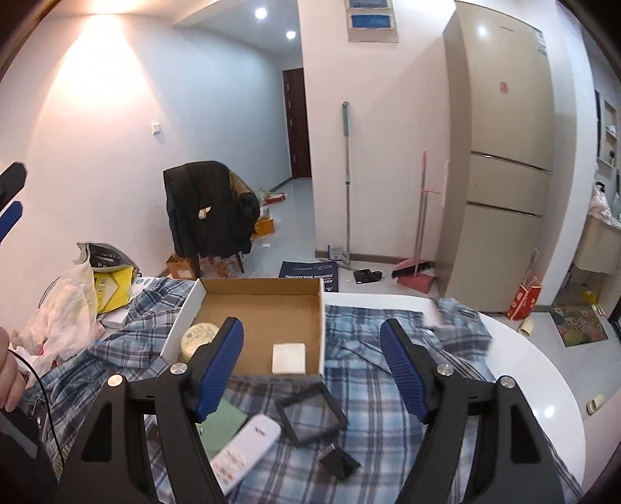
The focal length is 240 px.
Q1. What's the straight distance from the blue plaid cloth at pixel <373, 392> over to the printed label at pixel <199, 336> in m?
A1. 0.25

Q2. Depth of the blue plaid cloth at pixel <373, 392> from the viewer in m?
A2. 0.27

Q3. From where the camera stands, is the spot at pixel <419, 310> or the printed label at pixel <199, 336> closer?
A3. printed label at pixel <199, 336>

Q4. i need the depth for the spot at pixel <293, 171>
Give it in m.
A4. 4.33

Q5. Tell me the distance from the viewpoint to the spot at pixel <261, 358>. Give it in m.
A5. 0.33

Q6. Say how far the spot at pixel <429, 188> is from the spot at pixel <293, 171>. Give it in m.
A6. 3.36

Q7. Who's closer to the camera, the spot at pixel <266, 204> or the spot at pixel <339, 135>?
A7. spot at pixel <339, 135>

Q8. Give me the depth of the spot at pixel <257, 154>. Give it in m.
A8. 3.16

